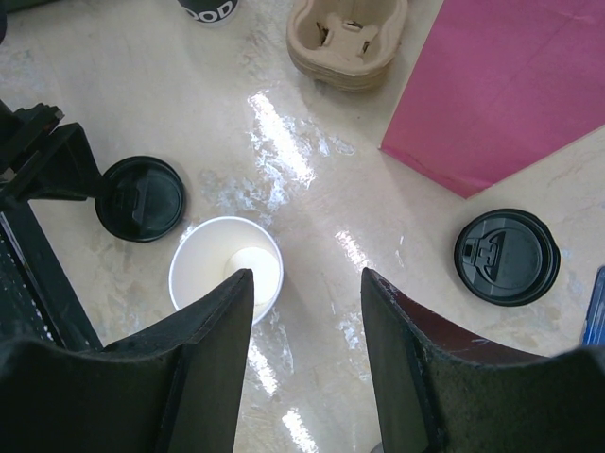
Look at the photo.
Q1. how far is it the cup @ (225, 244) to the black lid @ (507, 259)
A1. Close to 0.270m.

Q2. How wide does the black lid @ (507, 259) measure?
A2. It's about 0.093m across.

